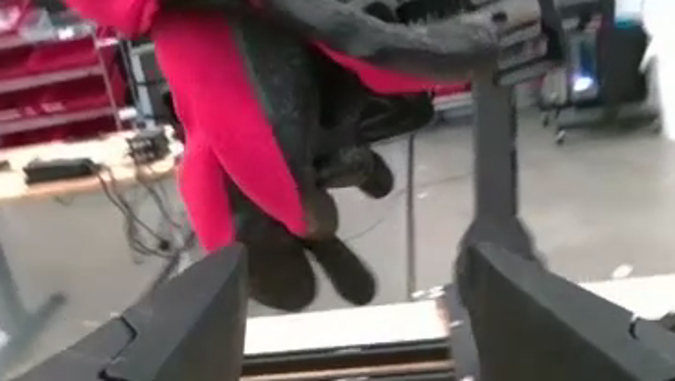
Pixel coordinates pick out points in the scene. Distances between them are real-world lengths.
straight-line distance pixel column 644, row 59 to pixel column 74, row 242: 3.7 meters.
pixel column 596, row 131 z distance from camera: 4.1 meters.
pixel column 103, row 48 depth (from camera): 4.7 meters.
